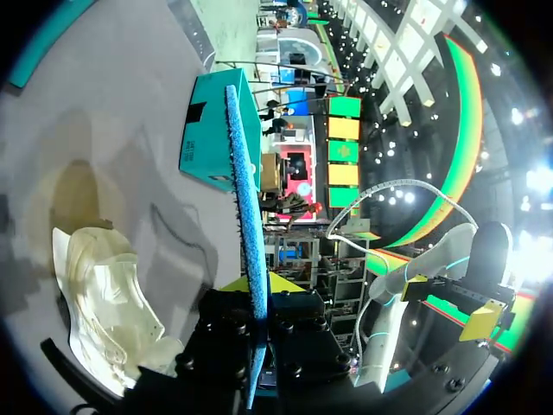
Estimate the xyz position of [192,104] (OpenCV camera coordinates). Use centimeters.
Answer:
(-20.8, -27.3, 39.8)

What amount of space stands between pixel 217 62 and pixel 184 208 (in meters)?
2.973

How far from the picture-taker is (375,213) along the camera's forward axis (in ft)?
20.828

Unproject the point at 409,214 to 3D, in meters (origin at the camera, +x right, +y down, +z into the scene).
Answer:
(4.284, 0.243, 4.464)

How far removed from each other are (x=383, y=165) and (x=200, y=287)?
7349 millimetres

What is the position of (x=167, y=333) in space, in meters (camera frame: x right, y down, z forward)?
(-0.229, 0.280, 0.285)

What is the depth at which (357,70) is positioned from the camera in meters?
5.869

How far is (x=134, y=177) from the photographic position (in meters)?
0.248

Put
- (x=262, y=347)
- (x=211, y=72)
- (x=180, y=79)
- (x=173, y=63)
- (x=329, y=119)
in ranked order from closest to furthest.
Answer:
(x=262, y=347) < (x=173, y=63) < (x=180, y=79) < (x=211, y=72) < (x=329, y=119)

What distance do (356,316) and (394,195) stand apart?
16.002 feet

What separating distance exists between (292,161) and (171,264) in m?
6.580

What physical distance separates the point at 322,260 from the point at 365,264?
2.033 ft

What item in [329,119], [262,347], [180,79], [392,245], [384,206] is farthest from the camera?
[329,119]

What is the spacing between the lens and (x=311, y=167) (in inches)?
262.12

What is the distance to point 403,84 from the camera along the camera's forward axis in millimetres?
3553

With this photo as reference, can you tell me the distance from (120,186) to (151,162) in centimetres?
9.3

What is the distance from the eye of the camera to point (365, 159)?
6794mm

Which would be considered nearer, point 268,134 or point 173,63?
point 173,63

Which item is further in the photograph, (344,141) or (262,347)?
(344,141)

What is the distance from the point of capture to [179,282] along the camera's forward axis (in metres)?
0.378

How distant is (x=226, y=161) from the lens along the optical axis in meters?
0.381

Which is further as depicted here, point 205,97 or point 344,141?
point 344,141

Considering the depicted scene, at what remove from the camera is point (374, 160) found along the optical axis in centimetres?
639.0
